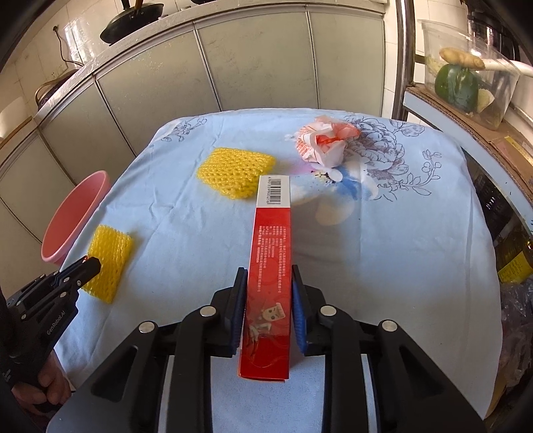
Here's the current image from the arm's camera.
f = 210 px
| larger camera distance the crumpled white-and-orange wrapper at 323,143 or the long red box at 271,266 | the crumpled white-and-orange wrapper |
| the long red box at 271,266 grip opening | 2.3 cm |
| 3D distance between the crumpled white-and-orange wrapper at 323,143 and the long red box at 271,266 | 13.2 cm |
